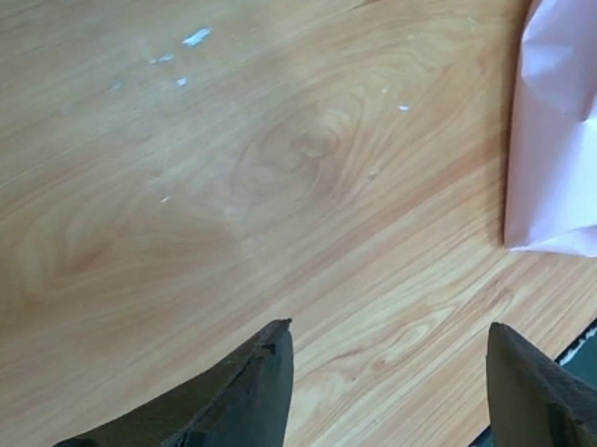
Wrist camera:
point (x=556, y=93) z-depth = 22.3 centimeters.
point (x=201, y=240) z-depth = 19.3 centimeters.
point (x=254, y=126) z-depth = 19.5 centimeters.
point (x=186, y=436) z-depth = 8.0 centimeters.
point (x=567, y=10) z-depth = 22.6 centimeters.
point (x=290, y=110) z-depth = 20.0 centimeters.
